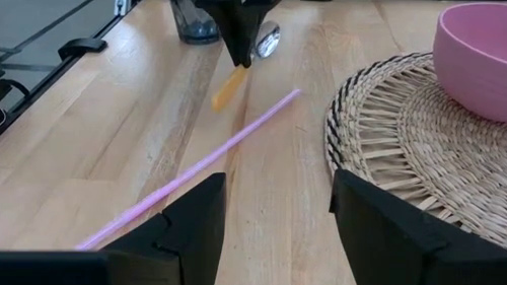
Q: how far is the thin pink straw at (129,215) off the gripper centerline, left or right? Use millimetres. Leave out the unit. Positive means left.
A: 95
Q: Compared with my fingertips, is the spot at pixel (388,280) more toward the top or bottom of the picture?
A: bottom
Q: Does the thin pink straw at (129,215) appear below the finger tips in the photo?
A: yes
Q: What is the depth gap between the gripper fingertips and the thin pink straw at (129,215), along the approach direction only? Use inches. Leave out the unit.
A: 4.2
